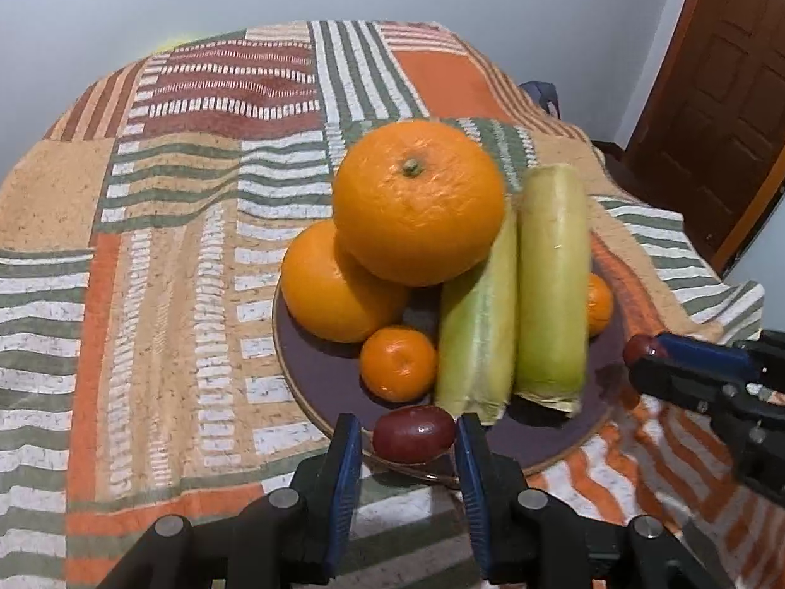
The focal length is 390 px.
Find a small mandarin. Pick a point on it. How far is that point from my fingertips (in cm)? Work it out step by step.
Where the fingertips would meet: pixel (410, 428), depth ≈ 13.1 cm
Small mandarin: pixel (399, 362), depth ≈ 16.1 cm
Ahead = object depth − fingertip depth = 16.1 − 13.1 = 3.0 cm
Right of the fingertips ≈ -0.4 cm
Down from the fingertips ≈ -2.0 cm
Distance = √(ahead² + right² + down²) = √(3.0² + (-0.4)² + (-2.0)²) = 3.6 cm
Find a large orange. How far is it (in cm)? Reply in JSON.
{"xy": [416, 199], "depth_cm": 12.4}
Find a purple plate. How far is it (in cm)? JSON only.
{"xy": [320, 374], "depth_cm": 17.2}
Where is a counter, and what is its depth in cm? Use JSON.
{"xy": [158, 272], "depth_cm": 21.2}
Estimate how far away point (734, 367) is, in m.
0.13
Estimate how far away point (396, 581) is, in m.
0.12
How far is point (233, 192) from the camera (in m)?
0.25
